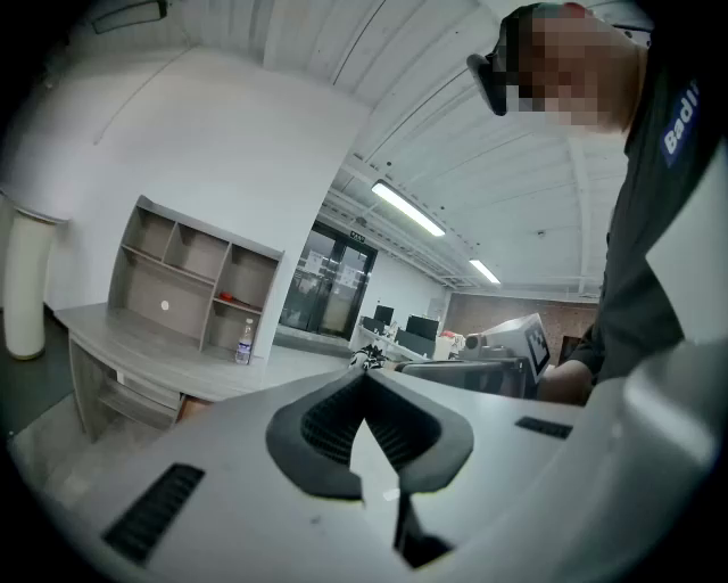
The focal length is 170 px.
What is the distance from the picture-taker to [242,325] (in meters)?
0.755

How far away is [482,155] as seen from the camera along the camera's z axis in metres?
1.145

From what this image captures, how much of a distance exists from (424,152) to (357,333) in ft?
11.570

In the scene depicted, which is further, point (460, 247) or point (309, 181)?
point (460, 247)

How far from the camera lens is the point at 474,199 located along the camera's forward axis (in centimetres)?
173.7

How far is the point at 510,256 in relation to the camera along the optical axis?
2.509 m

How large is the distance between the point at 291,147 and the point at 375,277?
3326mm

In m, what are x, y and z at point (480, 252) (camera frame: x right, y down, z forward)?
(2.198, -0.712, 2.827)

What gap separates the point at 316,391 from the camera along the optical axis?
0.076 meters

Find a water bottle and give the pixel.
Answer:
[246,338]

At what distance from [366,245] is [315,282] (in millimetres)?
1459

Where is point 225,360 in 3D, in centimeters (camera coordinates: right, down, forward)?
(-62.1, 31.7, 61.1)

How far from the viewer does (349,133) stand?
959 millimetres

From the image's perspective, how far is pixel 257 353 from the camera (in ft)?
2.620

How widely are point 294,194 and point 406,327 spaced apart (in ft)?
8.123

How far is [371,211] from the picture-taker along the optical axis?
250.3cm

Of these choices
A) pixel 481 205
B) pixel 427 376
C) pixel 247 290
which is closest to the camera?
pixel 427 376

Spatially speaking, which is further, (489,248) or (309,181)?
(489,248)
